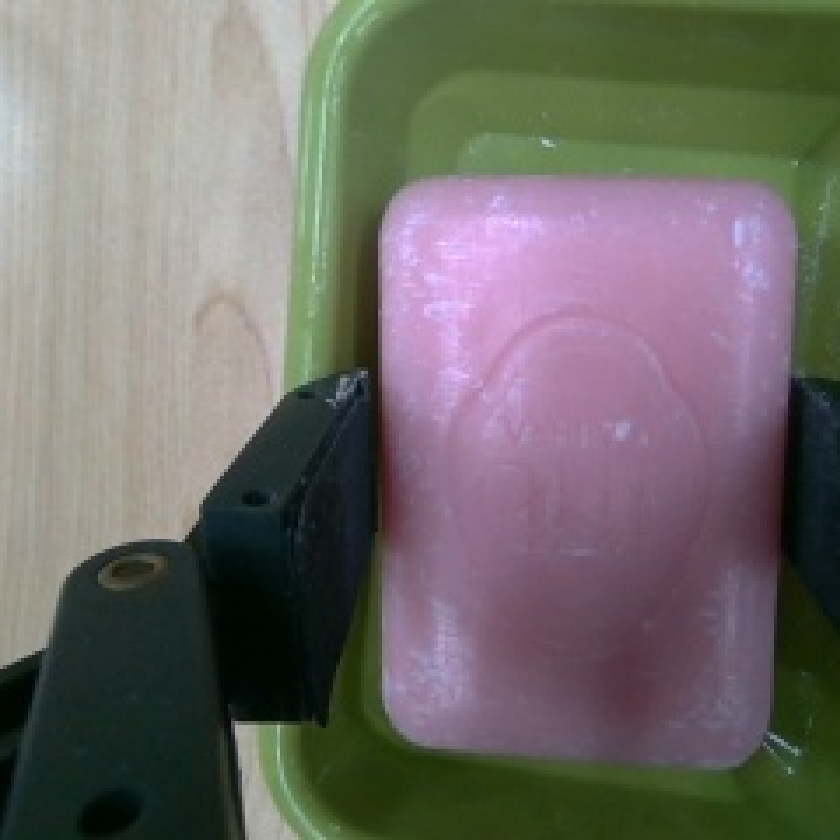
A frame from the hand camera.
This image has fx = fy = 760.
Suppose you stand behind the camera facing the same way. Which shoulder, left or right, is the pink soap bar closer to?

right

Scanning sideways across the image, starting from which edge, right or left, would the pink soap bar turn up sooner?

right

